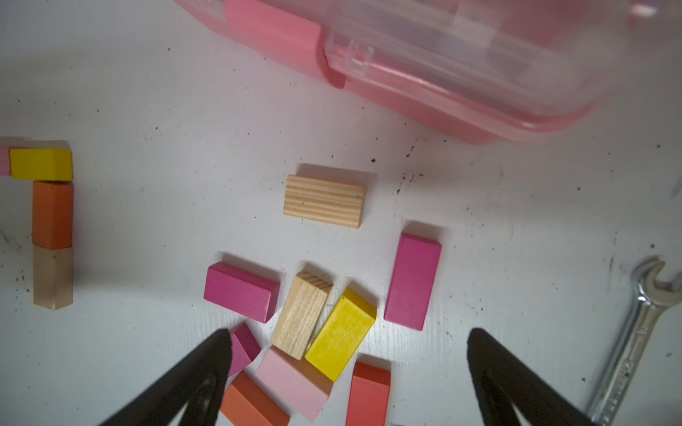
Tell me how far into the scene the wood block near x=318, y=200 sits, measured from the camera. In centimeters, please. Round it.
18 centimeters

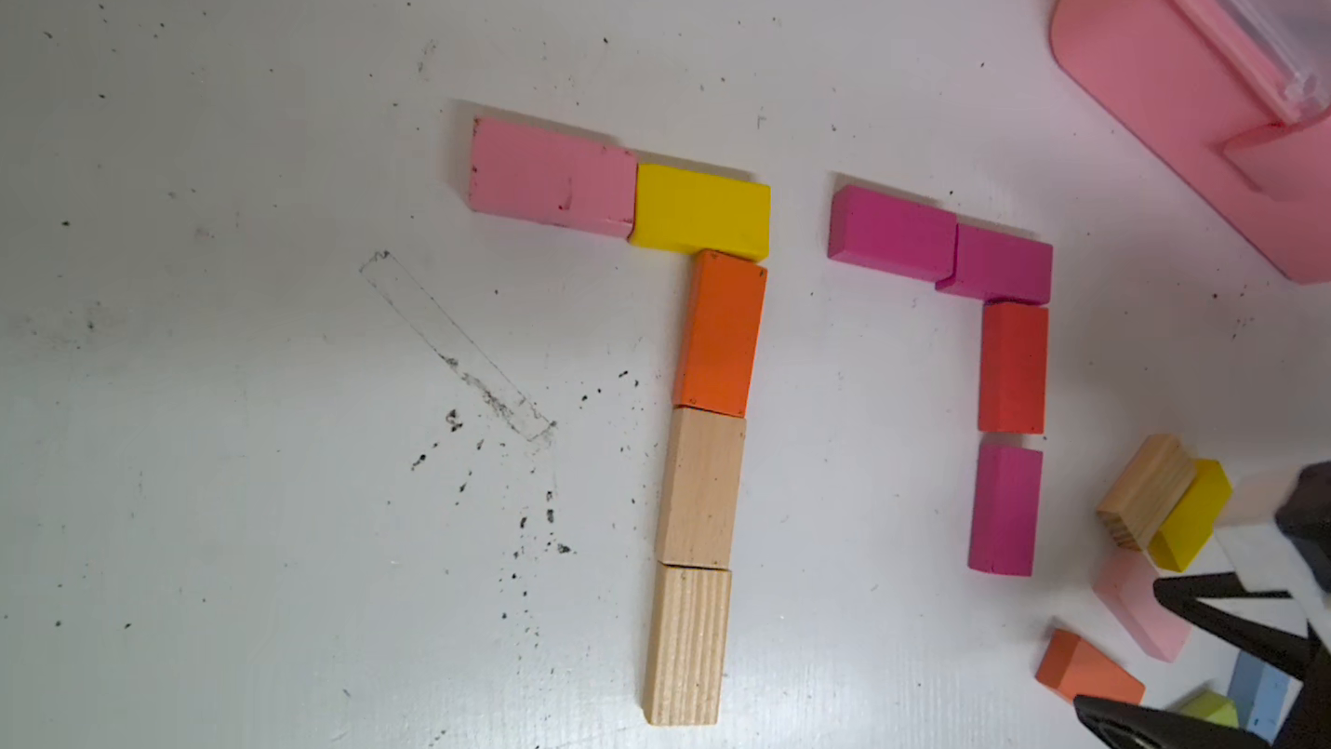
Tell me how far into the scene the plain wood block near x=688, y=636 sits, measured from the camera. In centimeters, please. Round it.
25 centimeters

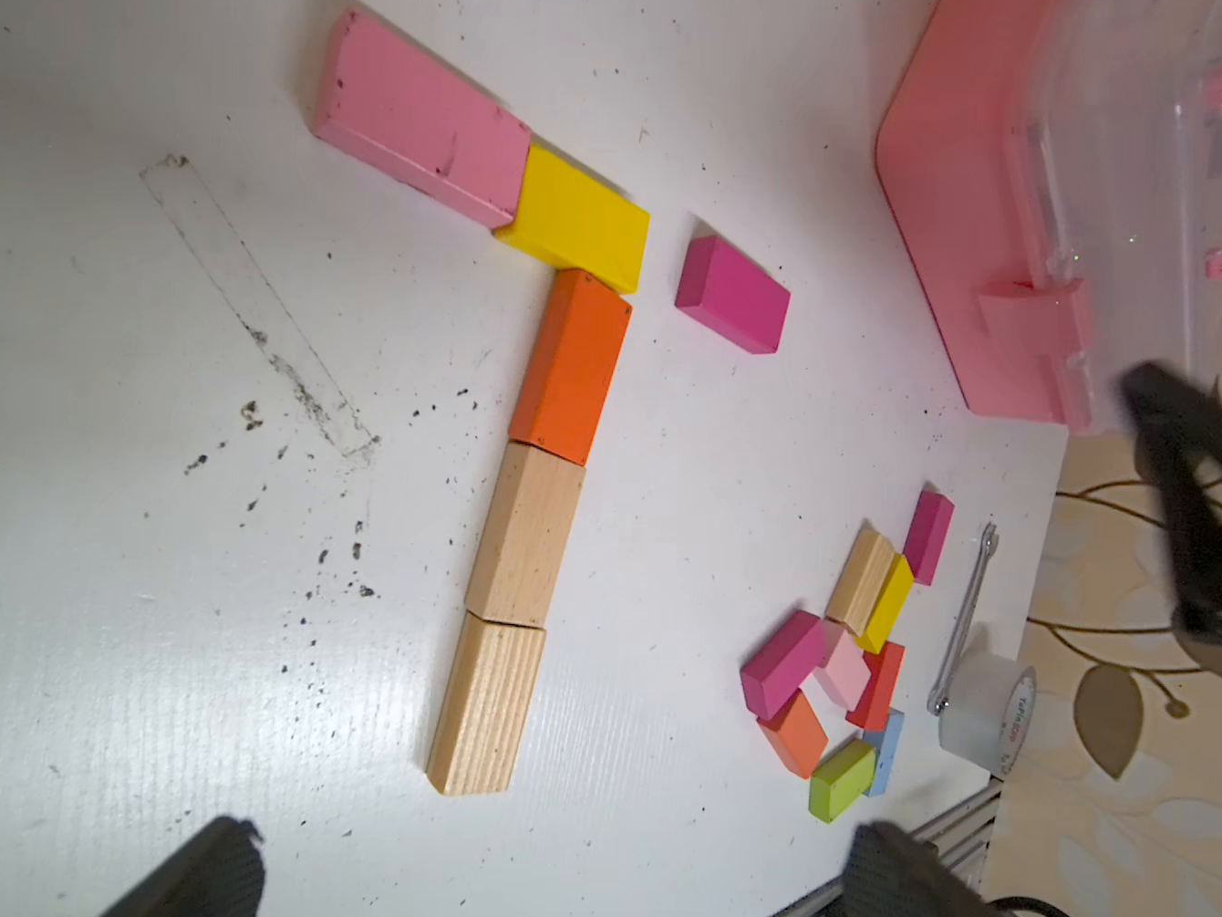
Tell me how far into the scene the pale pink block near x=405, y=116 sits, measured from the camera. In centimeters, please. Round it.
17 centimeters

